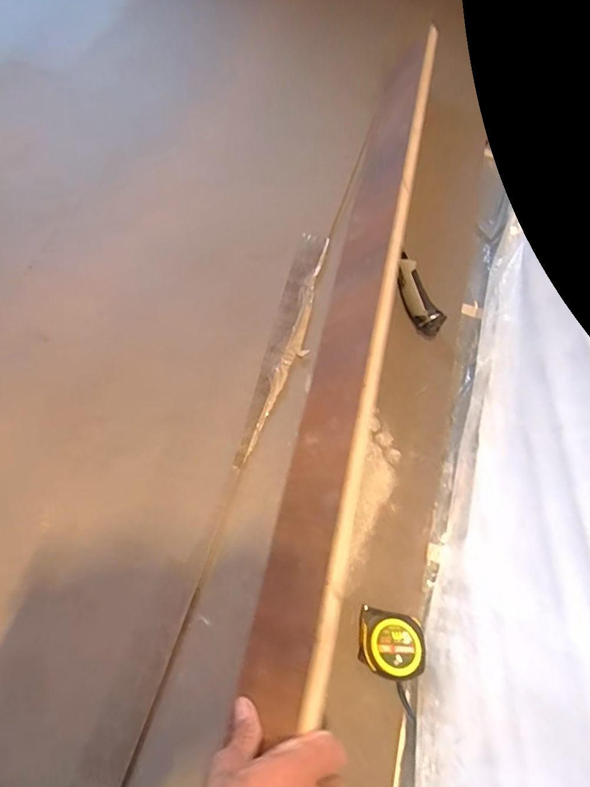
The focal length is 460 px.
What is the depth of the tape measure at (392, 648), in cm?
48.8
